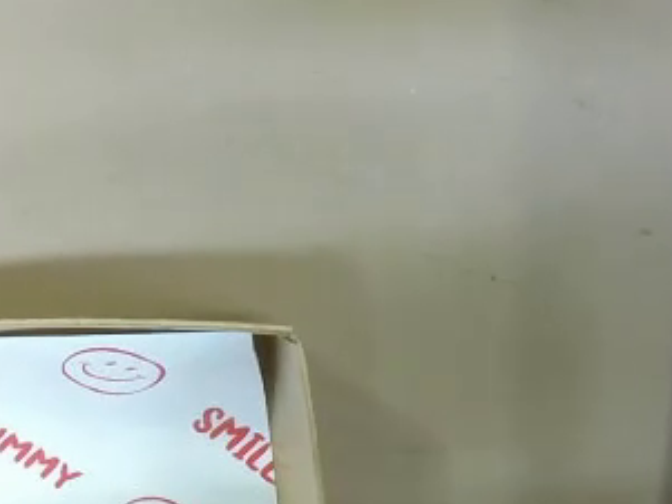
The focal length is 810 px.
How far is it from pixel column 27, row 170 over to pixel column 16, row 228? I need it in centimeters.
1.1 cm
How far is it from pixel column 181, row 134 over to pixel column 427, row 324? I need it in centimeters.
5.5 cm
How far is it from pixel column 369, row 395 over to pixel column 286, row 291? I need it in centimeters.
2.5 cm
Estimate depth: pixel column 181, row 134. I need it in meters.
0.137 m
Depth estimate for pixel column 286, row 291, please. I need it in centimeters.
14.4 cm
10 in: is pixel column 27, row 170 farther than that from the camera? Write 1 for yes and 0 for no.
0
